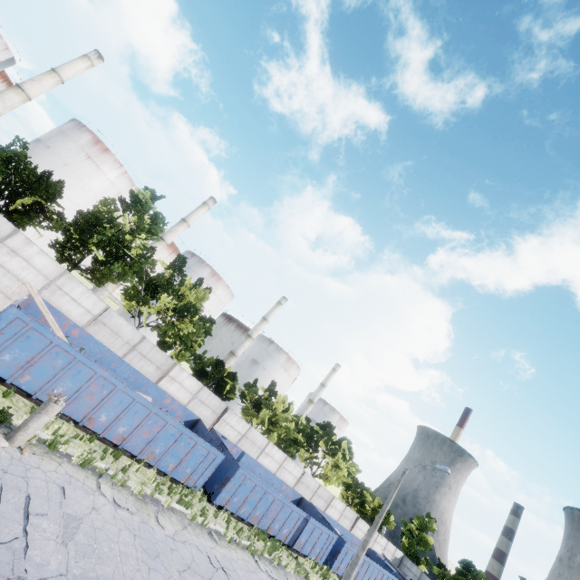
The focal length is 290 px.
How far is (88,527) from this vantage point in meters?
7.96

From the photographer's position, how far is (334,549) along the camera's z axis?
21.9 metres

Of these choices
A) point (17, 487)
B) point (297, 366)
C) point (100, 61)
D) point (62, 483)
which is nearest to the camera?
point (17, 487)

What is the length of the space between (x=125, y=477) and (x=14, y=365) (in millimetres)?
5863

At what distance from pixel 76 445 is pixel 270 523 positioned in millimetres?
12833

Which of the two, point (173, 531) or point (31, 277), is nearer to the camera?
point (173, 531)

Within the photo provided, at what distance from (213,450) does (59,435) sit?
743 cm

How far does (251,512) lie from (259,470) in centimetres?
536

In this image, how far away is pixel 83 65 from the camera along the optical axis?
39.6m

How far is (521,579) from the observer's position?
115 ft

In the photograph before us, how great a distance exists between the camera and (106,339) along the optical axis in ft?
58.5

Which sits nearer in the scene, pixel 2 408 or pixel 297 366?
pixel 2 408

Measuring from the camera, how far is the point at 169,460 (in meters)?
13.8

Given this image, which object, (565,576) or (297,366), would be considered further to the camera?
(565,576)

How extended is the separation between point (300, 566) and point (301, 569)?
559 millimetres

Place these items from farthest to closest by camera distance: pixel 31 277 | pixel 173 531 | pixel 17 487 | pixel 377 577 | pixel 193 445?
pixel 377 577, pixel 31 277, pixel 193 445, pixel 173 531, pixel 17 487

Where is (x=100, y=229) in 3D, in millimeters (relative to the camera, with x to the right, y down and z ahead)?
(-12122, -3848, 18516)

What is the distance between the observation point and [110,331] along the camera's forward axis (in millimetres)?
17891

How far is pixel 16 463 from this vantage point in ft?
26.1

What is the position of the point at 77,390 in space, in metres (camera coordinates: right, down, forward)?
(-8.43, 3.97, 11.51)

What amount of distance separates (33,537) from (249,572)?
9.99 metres

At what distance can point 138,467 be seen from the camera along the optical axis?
40.9 feet

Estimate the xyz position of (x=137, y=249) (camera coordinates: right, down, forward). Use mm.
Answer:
(-10663, -2816, 20250)
